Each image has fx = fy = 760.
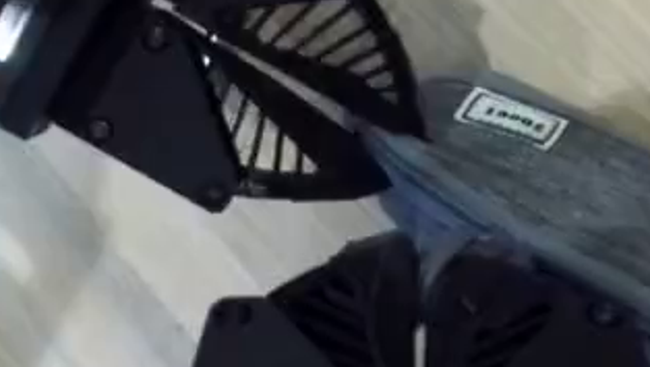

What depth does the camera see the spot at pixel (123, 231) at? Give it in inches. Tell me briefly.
Around 15.3in.

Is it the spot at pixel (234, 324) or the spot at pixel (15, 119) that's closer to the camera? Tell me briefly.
It looks like the spot at pixel (234, 324) is nearer.

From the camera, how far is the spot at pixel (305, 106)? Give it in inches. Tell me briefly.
Somewhere near 9.4in.

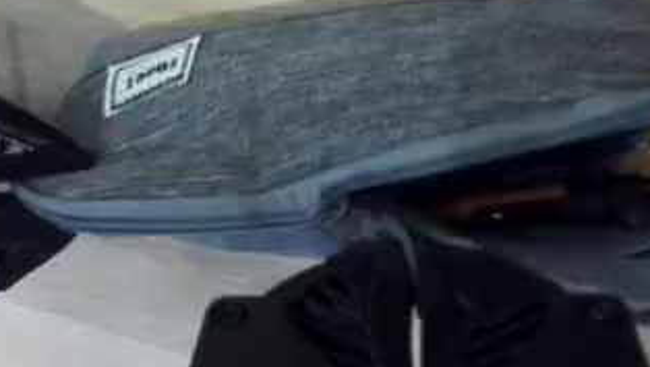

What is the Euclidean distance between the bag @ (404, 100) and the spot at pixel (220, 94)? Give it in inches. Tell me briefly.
roughly 2.3in

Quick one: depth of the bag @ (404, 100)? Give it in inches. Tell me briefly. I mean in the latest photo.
Roughly 8.7in.

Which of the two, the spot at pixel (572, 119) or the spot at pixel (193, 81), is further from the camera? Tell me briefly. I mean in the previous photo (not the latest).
The spot at pixel (572, 119) is farther.

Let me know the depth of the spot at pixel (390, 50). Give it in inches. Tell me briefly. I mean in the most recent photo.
9.1in from the camera.

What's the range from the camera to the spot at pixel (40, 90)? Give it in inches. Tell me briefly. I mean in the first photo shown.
Roughly 7.9in from the viewpoint.

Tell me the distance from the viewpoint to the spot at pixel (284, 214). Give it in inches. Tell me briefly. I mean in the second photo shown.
8.7in, roughly.

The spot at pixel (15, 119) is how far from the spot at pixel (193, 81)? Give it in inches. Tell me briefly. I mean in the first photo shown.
~1.8in

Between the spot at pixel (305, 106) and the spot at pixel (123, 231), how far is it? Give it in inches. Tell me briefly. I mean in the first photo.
The distance is about 7.2in.

